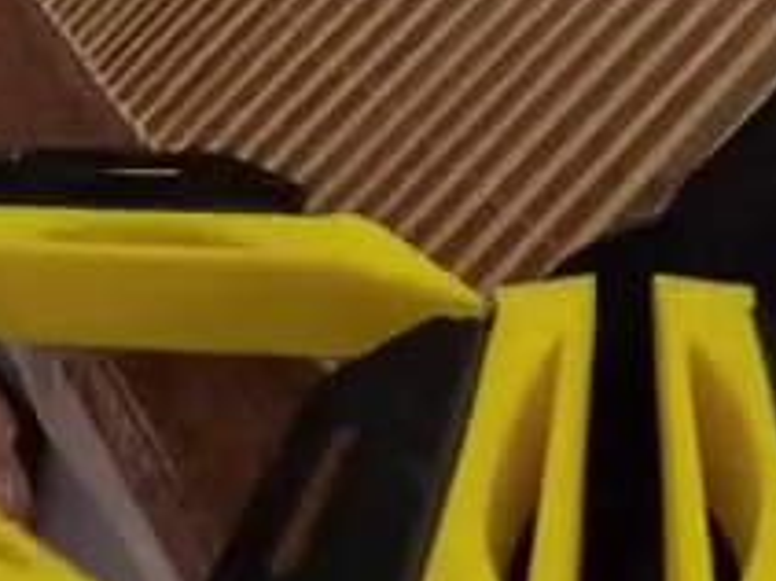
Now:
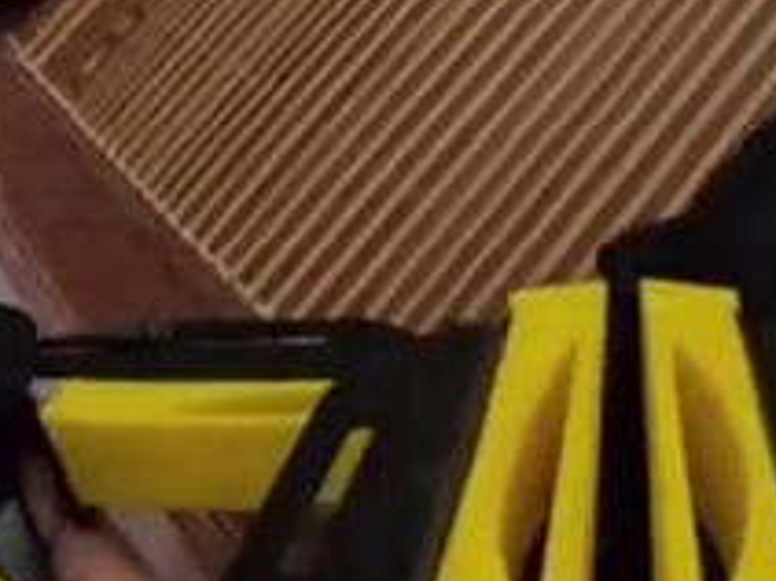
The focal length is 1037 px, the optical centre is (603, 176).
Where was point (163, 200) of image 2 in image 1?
[108, 70]
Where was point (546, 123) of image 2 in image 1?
[514, 21]
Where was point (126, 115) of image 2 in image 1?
out of view
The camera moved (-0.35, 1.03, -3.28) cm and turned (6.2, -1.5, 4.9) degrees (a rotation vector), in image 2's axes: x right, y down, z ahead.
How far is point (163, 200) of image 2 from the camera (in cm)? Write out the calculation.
Same point in image 1: (108, 70)
Lens distortion: too large to triangulate
Estimated depth ≈ 60.1 cm
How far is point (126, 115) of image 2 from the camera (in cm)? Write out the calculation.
Same point in image 1: out of view, so can't triangulate
Estimated depth ≈ 66.8 cm
